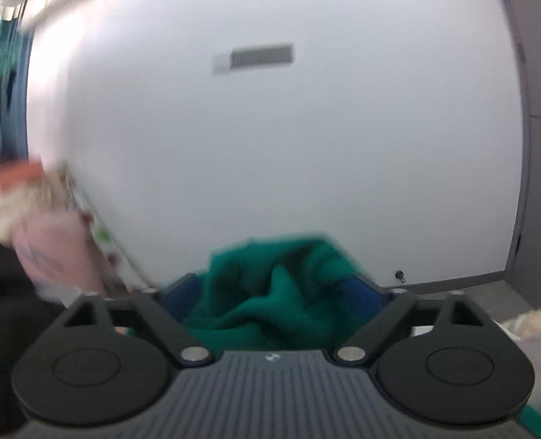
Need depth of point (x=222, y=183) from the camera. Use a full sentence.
In camera coordinates, point (x=222, y=183) has a depth of 122.8 cm.
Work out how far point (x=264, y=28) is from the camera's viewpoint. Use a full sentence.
Point (x=264, y=28) lies at roughly 100.0 cm from the camera.
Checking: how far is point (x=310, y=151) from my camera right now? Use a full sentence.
Point (x=310, y=151) is at a depth of 114.2 cm.
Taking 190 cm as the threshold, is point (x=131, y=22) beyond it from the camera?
nope
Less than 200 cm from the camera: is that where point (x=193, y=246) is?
yep
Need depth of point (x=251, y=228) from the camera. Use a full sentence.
The distance between the lens and point (x=251, y=228) is 127.2 cm.
